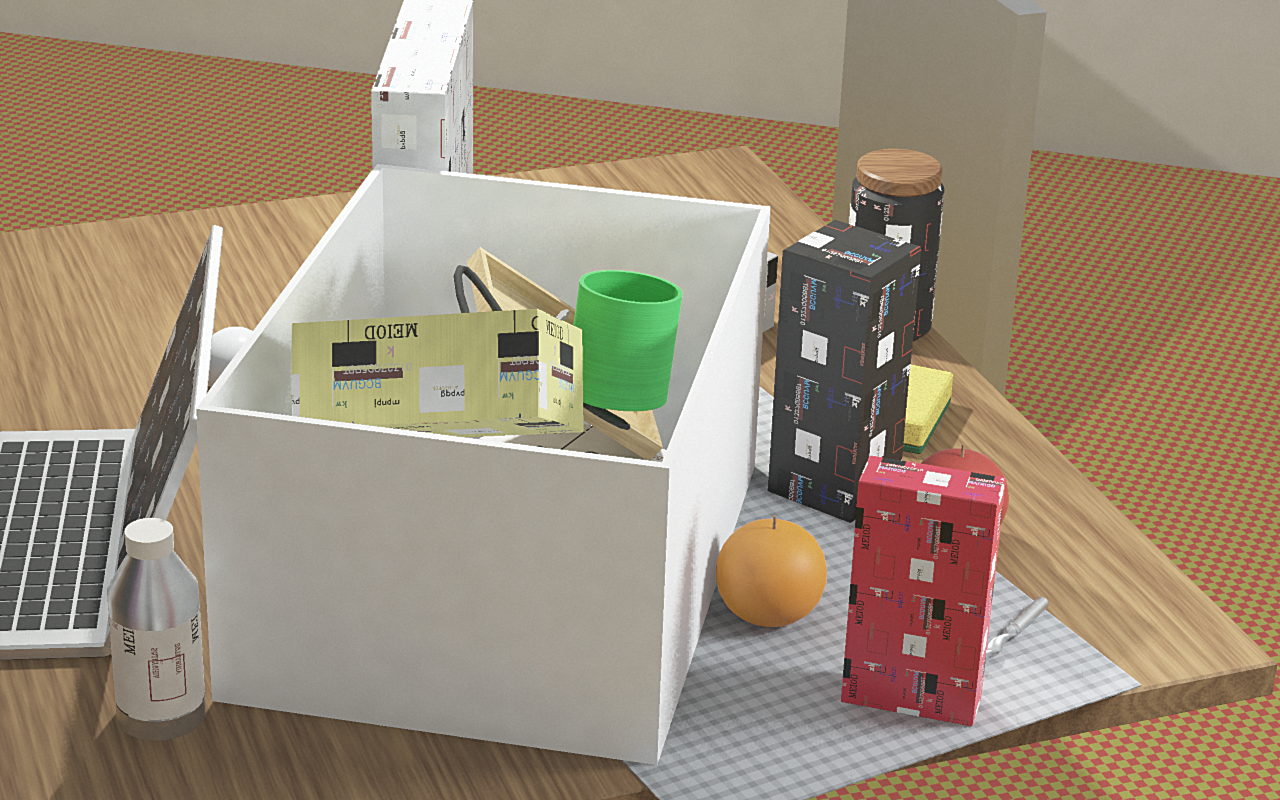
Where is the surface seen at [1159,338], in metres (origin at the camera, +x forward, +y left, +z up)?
(4.031, -0.801, 0.095)

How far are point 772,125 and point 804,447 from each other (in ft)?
9.321

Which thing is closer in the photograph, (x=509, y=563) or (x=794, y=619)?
(x=509, y=563)

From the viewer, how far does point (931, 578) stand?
1.688 m

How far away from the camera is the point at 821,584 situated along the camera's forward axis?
1.809m

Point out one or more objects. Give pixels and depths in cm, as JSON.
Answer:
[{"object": "mug", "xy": [627, 338], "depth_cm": 174.2}]

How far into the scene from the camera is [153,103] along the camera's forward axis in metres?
4.746

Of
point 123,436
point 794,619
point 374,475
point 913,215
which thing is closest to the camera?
point 374,475

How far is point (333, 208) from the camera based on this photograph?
2436 millimetres

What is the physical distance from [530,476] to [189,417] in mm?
254

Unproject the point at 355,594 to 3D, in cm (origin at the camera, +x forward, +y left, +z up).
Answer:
(166.8, 18.1, -12.4)

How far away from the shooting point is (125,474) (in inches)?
77.46

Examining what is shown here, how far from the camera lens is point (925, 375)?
2115mm

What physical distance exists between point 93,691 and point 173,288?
614 millimetres

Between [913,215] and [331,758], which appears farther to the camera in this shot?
[913,215]

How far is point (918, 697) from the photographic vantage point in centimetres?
173.2

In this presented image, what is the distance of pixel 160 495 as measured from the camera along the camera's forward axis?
1.727 m

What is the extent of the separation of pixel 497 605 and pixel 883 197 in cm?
65.8
